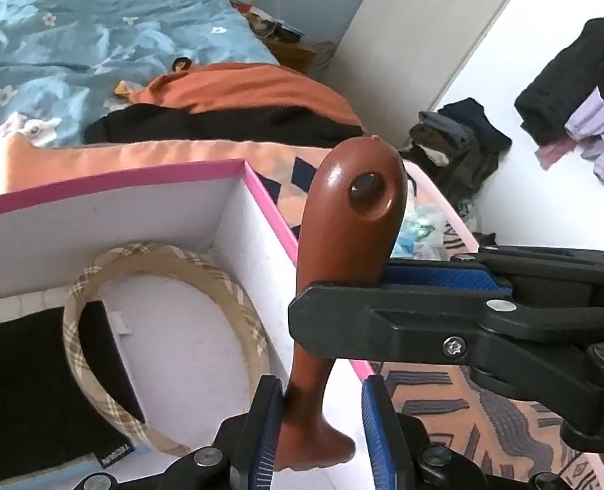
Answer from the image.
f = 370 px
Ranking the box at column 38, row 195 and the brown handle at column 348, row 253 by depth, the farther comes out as the box.
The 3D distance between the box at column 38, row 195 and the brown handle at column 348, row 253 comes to 18.8 centimetres.
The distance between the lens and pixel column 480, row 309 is 7.1 centimetres.
